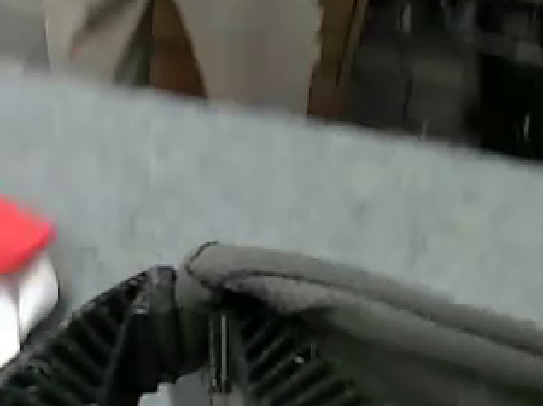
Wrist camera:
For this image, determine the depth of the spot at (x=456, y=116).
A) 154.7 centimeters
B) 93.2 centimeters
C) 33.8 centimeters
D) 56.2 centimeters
A
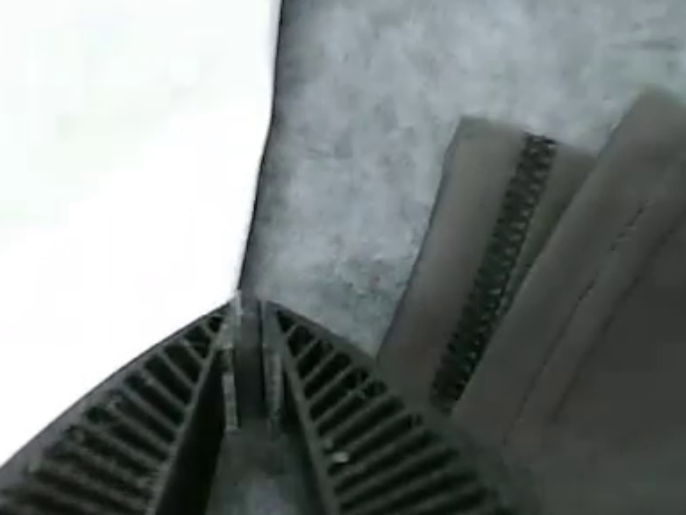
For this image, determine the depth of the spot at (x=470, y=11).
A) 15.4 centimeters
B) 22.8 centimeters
A
